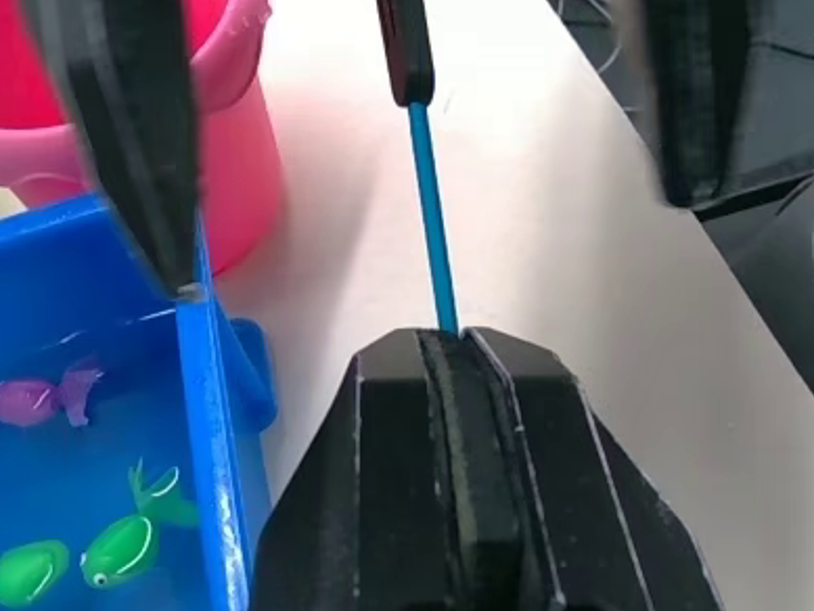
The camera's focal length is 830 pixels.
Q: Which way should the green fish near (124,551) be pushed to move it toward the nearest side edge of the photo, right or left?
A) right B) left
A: B) left
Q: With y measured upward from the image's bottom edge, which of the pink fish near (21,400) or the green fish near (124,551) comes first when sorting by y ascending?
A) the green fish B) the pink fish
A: A) the green fish
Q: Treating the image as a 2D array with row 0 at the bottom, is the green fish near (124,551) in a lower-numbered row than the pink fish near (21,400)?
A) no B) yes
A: B) yes
